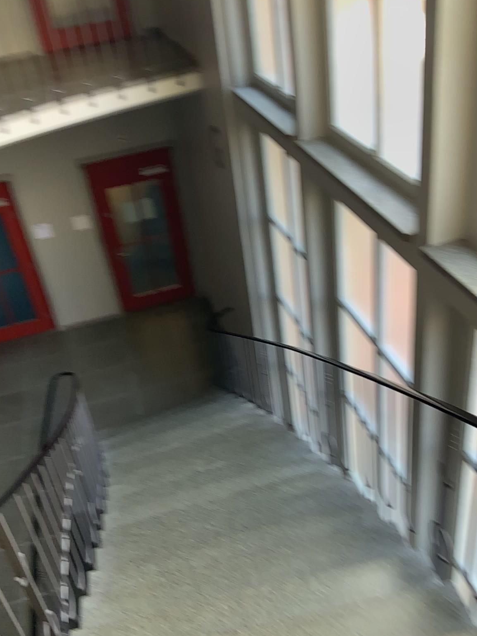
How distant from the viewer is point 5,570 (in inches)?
87.9

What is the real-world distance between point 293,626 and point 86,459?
1854mm

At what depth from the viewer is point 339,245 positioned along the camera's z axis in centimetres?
453

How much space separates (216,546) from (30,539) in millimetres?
1289

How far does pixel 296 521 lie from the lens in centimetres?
373

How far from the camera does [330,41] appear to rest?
3862 millimetres

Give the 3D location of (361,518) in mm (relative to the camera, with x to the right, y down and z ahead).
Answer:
(683, 1110, 3623)

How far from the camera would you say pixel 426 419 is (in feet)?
10.9

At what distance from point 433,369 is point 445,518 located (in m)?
0.69

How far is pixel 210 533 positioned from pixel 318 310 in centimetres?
195

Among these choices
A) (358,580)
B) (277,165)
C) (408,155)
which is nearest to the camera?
(358,580)

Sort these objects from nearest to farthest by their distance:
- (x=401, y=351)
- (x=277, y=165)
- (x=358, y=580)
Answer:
(x=358, y=580) < (x=401, y=351) < (x=277, y=165)

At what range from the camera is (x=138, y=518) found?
4.27m

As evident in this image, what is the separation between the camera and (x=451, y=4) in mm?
2356

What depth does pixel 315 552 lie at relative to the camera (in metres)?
3.26

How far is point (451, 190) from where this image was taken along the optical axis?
8.77 ft

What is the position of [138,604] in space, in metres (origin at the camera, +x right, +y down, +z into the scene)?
(-0.46, 1.33, 3.02)

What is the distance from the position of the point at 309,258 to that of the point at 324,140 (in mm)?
1056

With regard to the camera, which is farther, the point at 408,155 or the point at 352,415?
the point at 352,415

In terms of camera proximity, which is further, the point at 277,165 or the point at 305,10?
the point at 277,165

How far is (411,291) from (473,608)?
174 cm

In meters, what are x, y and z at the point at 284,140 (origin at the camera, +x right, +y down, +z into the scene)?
(0.31, -1.20, 4.51)

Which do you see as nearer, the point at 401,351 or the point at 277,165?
the point at 401,351
